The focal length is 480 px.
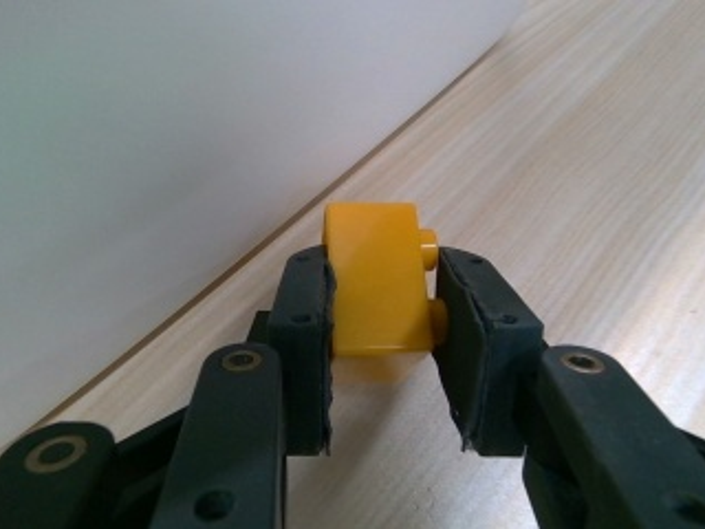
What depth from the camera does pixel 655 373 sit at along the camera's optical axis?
0.132 m

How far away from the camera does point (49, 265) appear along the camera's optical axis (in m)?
0.074

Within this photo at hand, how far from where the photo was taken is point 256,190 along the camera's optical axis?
10.4 centimetres

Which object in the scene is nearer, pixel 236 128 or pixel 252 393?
pixel 252 393

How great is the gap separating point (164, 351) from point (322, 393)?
0.064m

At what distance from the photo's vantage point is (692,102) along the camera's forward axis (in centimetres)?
18.2

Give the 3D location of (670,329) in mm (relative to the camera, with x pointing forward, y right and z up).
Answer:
(139, 92, -19)

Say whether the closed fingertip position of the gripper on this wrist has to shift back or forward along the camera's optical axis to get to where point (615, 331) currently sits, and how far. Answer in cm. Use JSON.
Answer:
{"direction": "forward", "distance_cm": 2.3}

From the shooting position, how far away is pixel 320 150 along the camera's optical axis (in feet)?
0.375

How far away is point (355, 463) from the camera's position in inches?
4.50

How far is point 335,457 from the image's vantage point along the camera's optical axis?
0.376 feet

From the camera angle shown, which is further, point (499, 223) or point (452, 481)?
point (499, 223)

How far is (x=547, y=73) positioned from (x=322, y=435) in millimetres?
164

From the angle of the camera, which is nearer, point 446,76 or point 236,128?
point 236,128

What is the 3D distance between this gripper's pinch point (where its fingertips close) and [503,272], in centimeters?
4.6

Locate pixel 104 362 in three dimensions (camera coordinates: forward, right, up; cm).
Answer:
(10.5, -5.5, -2.2)

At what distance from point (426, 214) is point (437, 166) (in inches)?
0.76

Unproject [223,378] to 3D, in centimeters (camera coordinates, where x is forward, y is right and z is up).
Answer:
(6.5, -1.8, -1.6)

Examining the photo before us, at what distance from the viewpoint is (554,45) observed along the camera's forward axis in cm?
18.9

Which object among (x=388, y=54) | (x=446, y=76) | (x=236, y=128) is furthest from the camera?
(x=446, y=76)

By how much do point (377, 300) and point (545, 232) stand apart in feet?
0.285

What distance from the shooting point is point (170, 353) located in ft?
0.399

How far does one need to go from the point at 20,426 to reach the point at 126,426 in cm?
2.2

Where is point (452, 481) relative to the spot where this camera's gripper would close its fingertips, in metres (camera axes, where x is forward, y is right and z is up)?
(0.002, 0.016, -0.045)

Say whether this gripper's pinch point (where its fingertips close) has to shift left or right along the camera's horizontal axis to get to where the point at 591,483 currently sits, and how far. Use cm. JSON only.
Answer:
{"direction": "right", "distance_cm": 1.8}

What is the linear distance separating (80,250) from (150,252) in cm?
1.5

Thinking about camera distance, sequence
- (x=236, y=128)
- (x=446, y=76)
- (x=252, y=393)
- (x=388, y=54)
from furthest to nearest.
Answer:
1. (x=446, y=76)
2. (x=388, y=54)
3. (x=236, y=128)
4. (x=252, y=393)
